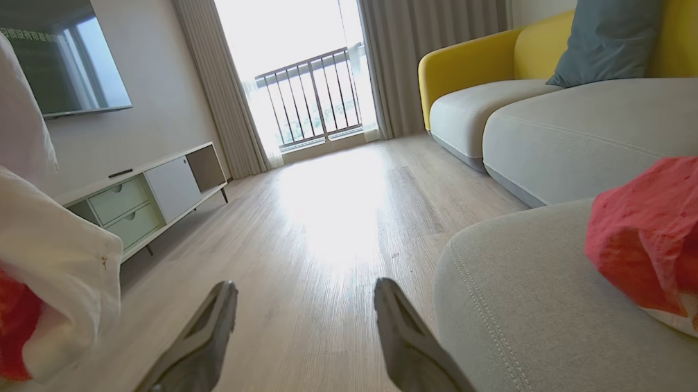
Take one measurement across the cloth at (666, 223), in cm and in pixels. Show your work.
Actual size ≈ 12.8 cm
Endpoints: (666, 158), (666, 323)
Size in pixels = 323 - 158 = 165 px
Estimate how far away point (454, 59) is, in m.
2.318
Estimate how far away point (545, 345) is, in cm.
28.9
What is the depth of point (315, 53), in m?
3.223
